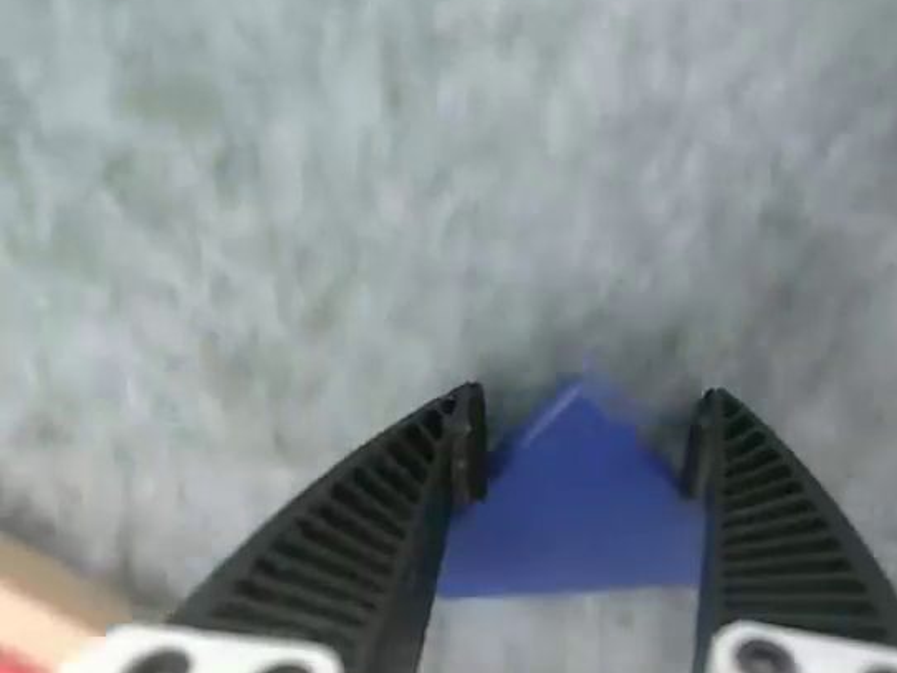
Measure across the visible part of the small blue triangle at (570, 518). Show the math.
Real size ≈ 3.5 cm
Opposite edges: (565, 388), (573, 593)
Apparent size = sqrt((573 - 565)^2 + (593 - 388)^2) = 205 px
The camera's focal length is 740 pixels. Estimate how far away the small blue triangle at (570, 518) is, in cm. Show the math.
Distance from the camera = focal length * real size / apparent size = 740 * 3.5 / 205 = 12.6 cm
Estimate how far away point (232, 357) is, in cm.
11.9
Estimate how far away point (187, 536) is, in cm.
12.2
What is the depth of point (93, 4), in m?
0.111
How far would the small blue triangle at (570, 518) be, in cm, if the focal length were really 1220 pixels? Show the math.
Distance from the camera = focal length * real size / apparent size = 1220 * 3.5 / 205 = 20.8 cm
